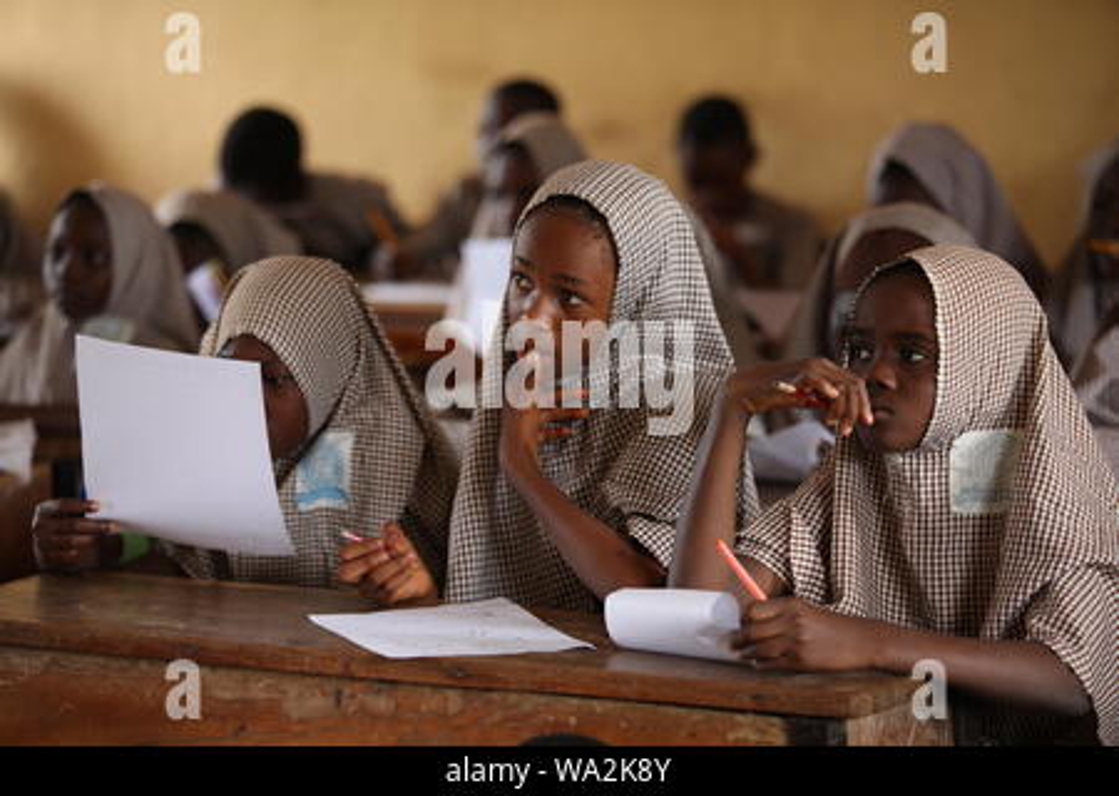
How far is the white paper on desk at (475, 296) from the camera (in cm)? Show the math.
Opposite edges: (506, 238), (479, 353)
True size ≈ 30.6 cm
Size in the image = √((506 − 479)² + (353 − 238)²) = 118 px
Focal length ≈ 1750 px
Depth = focal length × true size / size in the image = 1750 × 30.6 / 118 = 453.8 cm
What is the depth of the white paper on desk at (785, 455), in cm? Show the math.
Opposite edges: (749, 441), (833, 441)
True size ≈ 14.4 cm
Size in the image = 833 − 749 = 84 px
Depth = focal length × true size / size in the image = 1750 × 14.4 / 84 = 300.0 cm
